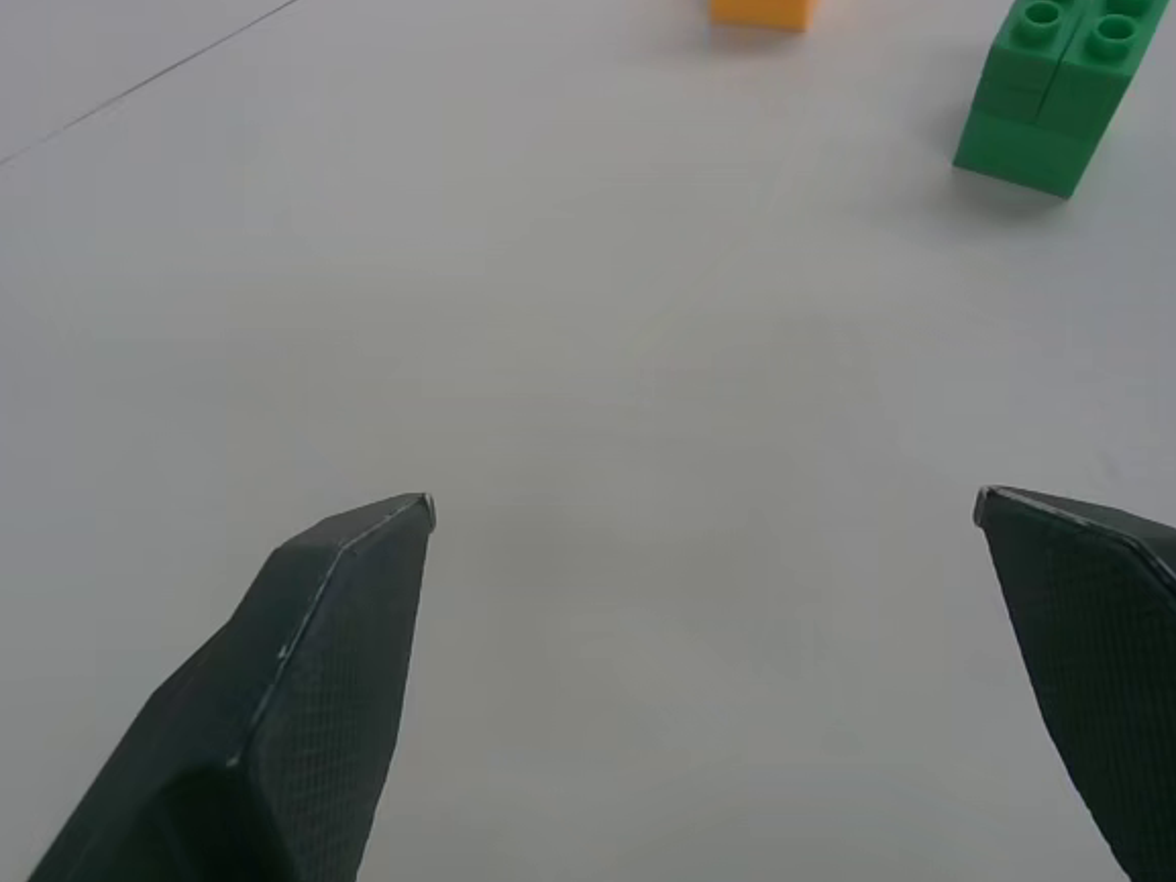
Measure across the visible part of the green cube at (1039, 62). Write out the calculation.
True size: about 3.1 cm
Edges: (996, 41), (1119, 103)
Size in the image = sqrt((1119 - 996)^2 + (103 - 41)^2) = 138 px
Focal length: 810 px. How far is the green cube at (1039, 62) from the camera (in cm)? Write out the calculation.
Depth = focal length * true size / size in the image = 810 * 3.1 / 138 = 18.2 cm
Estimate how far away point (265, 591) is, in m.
0.07
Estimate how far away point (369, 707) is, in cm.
7.5
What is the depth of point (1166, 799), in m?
0.07
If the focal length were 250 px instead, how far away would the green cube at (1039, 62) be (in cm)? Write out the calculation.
Depth = focal length * true size / size in the image = 250 * 3.1 / 138 = 5.6 cm
